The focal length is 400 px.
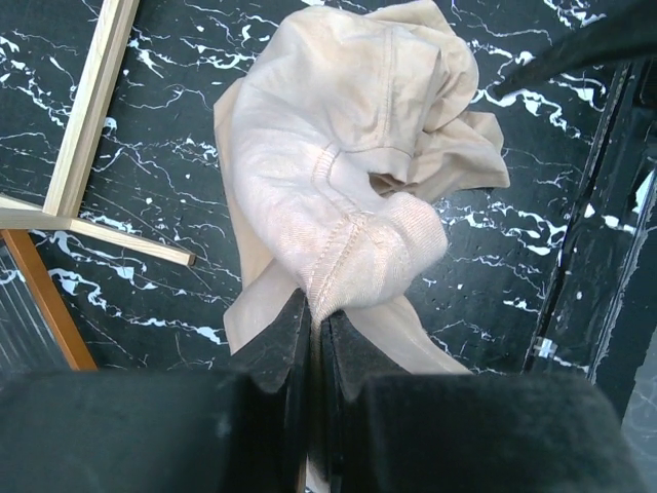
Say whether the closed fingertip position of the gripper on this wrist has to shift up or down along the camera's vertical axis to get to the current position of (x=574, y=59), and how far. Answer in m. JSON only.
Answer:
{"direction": "up", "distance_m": 0.084}

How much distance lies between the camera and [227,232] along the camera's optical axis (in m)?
0.430

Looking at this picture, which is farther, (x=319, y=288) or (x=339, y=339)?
(x=319, y=288)

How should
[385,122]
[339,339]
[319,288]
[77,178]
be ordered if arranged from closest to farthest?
[339,339] < [319,288] < [385,122] < [77,178]

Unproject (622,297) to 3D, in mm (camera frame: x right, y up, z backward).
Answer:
(339, -54, -447)

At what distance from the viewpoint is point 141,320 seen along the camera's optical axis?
0.431m

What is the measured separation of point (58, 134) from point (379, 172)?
0.344 m

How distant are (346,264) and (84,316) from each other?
40.8cm

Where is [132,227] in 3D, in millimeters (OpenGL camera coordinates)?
(-200, 23, -427)

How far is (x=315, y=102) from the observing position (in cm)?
31.4

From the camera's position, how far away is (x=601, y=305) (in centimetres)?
45.0

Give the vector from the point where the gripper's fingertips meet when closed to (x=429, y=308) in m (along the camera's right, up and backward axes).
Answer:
(0.121, -0.046, -0.292)

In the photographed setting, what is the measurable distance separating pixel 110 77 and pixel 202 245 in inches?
7.58

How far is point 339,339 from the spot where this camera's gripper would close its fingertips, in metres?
0.055

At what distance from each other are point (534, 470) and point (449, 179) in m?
0.395

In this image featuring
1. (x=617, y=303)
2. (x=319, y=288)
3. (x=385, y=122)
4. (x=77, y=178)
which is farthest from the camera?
(x=617, y=303)

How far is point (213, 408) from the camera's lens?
3.2 centimetres

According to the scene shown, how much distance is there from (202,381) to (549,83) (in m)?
0.517

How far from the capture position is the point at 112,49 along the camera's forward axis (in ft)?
1.294

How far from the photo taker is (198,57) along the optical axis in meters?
0.422

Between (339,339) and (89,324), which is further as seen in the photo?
(89,324)

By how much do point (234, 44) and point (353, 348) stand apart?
0.421 m

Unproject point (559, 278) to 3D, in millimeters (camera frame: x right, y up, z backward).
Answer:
(267, -33, -446)

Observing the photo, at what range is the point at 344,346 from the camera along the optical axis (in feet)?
0.297

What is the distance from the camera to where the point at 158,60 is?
42.1cm

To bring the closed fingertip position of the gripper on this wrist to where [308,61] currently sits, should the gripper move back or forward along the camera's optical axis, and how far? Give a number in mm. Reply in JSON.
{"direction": "forward", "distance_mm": 178}

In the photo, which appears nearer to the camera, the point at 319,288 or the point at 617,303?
the point at 319,288
